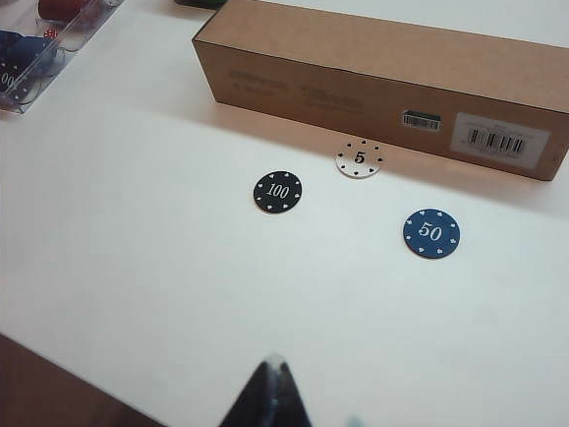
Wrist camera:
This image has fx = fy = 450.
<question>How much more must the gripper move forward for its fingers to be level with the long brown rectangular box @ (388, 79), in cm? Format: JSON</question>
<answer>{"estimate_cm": 24.6}</answer>
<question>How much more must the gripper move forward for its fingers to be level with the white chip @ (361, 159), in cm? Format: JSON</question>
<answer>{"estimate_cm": 25.5}</answer>
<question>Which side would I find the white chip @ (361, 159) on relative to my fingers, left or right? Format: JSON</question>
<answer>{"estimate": "right"}</answer>
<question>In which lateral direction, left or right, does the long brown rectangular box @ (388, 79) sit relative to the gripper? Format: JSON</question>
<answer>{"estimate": "right"}</answer>
